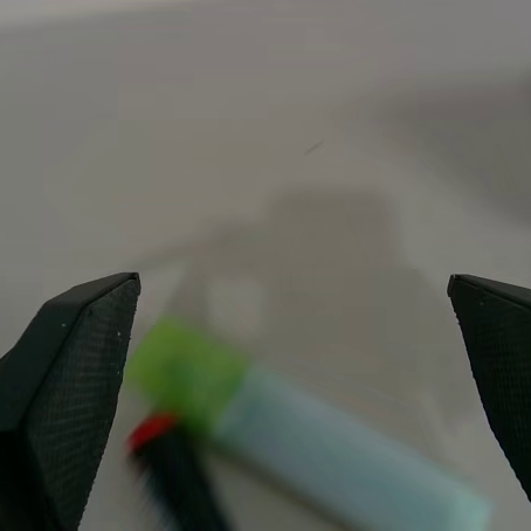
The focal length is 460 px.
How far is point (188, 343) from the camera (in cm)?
15.2
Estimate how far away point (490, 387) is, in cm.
8.7
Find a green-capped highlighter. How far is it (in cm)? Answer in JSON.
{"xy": [367, 478], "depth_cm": 13.4}
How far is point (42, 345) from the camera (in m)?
0.067
